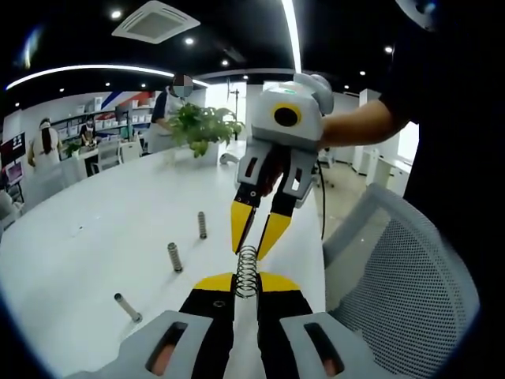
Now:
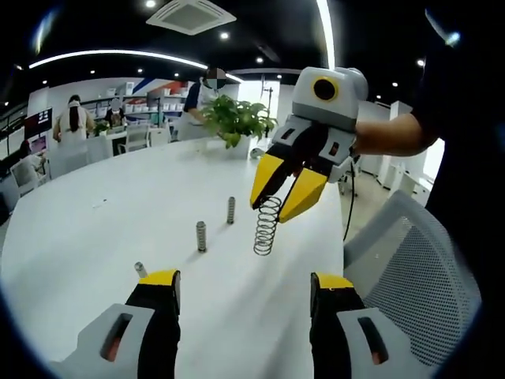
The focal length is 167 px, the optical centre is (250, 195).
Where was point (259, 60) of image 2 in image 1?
[225, 63]
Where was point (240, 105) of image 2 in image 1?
[205, 112]
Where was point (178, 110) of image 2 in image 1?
[147, 121]
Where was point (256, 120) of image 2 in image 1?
[223, 125]
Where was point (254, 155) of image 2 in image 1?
[223, 160]
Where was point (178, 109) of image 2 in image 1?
[147, 120]
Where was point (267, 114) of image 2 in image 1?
[233, 118]
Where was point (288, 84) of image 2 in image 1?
[255, 84]
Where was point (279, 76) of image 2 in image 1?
[245, 77]
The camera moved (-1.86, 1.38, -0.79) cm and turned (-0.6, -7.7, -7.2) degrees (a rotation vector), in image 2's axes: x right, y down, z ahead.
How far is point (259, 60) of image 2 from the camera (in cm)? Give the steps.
Same point in image 1: (225, 63)
Lens distortion: too large to triangulate
Estimated depth ~ 370.9 cm
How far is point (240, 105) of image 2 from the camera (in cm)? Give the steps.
Same point in image 1: (205, 112)
Lens distortion: too large to triangulate
Estimated depth ~ 75.0 cm
